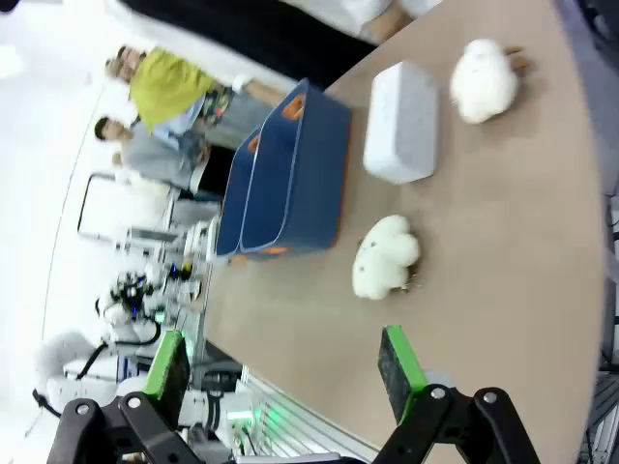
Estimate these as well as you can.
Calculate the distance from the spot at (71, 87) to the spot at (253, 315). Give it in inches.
230.1 inches

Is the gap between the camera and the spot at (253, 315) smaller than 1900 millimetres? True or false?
true

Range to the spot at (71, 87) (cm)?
438.8 centimetres

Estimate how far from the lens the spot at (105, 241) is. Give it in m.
4.638 metres

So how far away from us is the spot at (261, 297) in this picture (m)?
0.764 metres

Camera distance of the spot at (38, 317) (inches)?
151.8 inches

